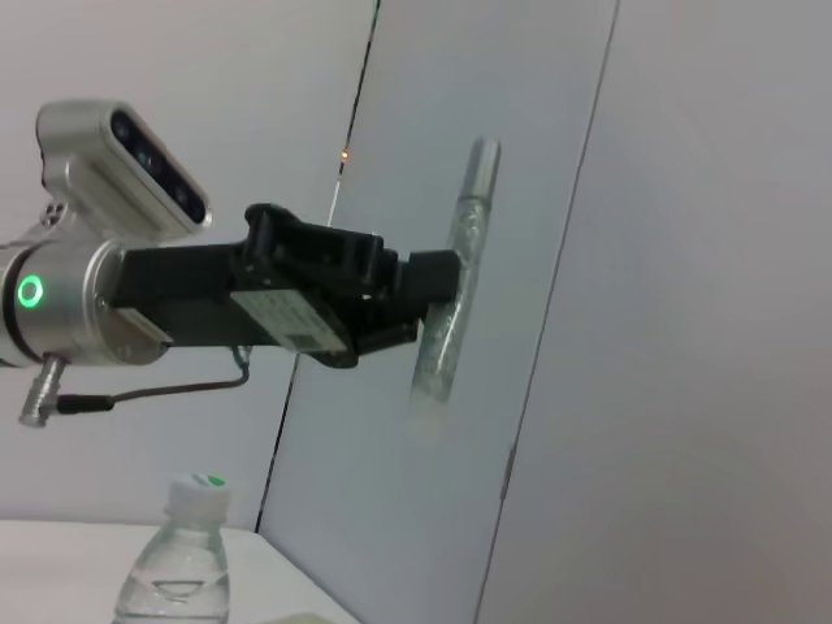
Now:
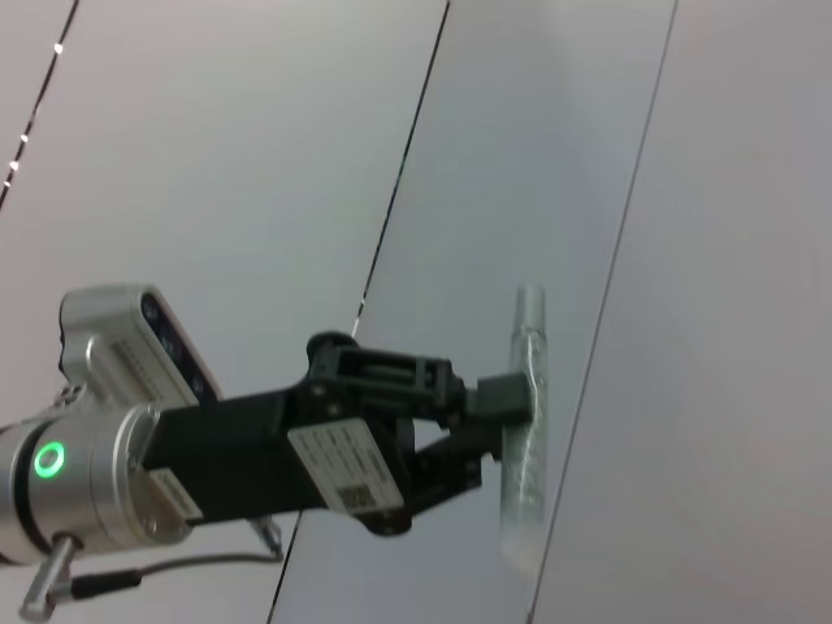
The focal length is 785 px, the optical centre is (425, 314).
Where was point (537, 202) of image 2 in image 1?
[518, 28]
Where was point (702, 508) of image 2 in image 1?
[677, 329]
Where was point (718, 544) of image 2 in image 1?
[691, 361]
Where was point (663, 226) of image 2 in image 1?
[647, 46]
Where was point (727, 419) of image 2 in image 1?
[704, 241]
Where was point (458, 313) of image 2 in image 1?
[440, 153]
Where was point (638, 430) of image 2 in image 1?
[618, 259]
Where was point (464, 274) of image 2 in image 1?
[445, 112]
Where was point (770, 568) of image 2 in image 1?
[740, 380]
